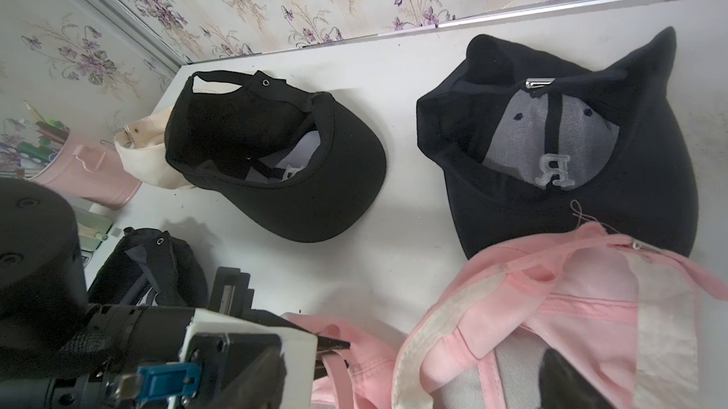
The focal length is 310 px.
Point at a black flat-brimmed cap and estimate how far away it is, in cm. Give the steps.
Pixel: (303, 197)
Opposite edges: (181, 90), (370, 205)
Size in the image = √((370 - 181)² + (205 - 90)²) = 221 px
Physical size ≈ 24.8 cm
Depth = focal length · physical size / size in the image = 310 · 24.8 / 221 = 34.8 cm
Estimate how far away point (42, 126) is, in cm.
46.3
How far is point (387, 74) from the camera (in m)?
0.45
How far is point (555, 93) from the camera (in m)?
0.30
